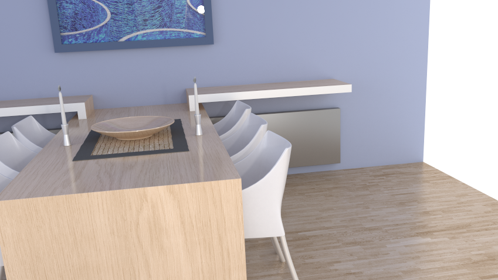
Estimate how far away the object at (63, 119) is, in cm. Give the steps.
Edges: (60, 85), (67, 146)
Real span ≈ 34.6 cm
Span in the image = √((67 − 60)² + (146 − 85)²) = 61 px
Focal length ≈ 520 px
Depth = focal length × real span ÷ span in the image = 520 × 34.6 ÷ 61 = 295.0 cm
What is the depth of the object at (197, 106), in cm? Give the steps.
Edges: (194, 77), (199, 135)
Real span ≈ 34.4 cm
Span in the image = √((199 − 194)² + (135 − 77)²) = 58 px
Depth = focal length × real span ÷ span in the image = 520 × 34.4 ÷ 58 = 308.4 cm
